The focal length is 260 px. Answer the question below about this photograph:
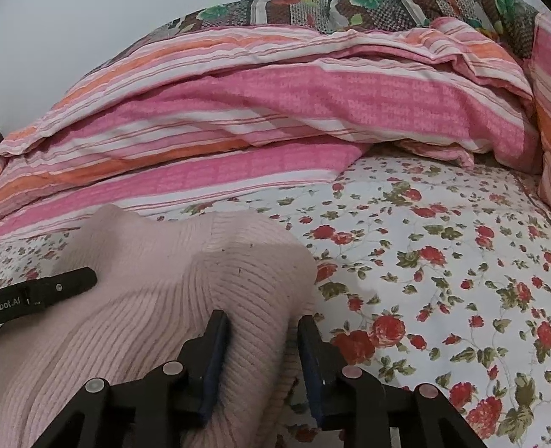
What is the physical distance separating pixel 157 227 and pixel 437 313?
214mm

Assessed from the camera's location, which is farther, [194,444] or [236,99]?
[236,99]

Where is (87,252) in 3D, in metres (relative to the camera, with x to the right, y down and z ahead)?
(-0.167, 0.020, 0.189)

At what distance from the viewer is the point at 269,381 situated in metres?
0.089

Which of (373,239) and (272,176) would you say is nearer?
(373,239)

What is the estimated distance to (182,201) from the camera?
11.45 inches

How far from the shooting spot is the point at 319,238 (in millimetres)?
204

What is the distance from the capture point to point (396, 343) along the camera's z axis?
113mm

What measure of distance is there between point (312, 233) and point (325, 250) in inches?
1.01

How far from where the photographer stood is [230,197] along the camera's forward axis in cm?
28.4

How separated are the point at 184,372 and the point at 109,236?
0.604 ft

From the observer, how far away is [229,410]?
71mm

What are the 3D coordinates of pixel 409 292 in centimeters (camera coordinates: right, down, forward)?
(8.3, 4.0, 14.1)

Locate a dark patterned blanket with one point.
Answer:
(343, 9)

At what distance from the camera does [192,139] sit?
325mm

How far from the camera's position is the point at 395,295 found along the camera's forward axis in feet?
0.465

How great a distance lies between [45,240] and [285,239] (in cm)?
39.6

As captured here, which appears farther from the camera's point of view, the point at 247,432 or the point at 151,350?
the point at 151,350
